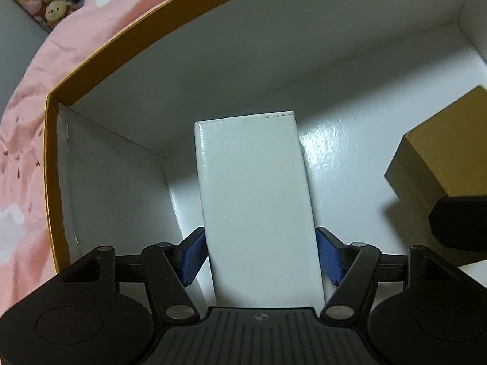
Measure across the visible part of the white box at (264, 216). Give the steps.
Actual span ≈ 5.5 cm
Edges: (204, 225), (311, 210)
Span in the image = √((311 - 204)² + (225 - 210)²) = 108 px
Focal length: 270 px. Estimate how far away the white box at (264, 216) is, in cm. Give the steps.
Depth = focal length × actual span / span in the image = 270 × 5.5 / 108 = 13.8 cm
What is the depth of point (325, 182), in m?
0.176
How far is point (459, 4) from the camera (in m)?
0.151
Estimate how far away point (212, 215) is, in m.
0.134
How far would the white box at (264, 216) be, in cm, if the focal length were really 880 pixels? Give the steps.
Depth = focal length × actual span / span in the image = 880 × 5.5 / 108 = 44.8 cm
